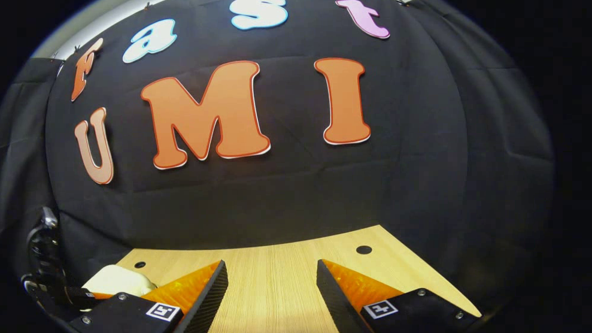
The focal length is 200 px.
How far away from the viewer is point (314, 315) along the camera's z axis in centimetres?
34.9

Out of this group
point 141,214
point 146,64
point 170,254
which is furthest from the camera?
point 170,254

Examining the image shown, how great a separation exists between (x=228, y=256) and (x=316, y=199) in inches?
17.07

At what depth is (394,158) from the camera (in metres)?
0.600

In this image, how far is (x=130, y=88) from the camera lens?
417 mm

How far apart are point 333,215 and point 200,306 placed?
0.617m

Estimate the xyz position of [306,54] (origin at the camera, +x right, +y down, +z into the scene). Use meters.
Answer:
(0.043, -0.367, 0.470)

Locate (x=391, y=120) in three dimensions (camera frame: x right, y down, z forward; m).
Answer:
(0.315, -0.171, 0.559)

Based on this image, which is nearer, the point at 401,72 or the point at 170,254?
the point at 401,72

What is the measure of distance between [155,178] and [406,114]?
889 millimetres

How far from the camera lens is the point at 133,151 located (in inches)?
19.07

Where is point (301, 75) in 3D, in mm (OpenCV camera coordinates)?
(24, -289, 489)

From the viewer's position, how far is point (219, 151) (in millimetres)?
524

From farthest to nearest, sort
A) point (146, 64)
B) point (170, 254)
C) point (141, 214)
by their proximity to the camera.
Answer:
point (170, 254), point (141, 214), point (146, 64)

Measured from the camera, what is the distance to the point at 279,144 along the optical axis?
0.543 metres

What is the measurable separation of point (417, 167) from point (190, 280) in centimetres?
75.3

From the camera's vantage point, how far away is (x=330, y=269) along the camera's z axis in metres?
0.123

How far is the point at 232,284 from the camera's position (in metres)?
0.490

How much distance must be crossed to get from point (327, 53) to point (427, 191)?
0.683 metres

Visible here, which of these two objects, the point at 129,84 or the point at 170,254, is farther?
the point at 170,254

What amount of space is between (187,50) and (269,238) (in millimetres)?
787

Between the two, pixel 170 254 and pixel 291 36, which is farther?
pixel 170 254

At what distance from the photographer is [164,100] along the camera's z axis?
448mm
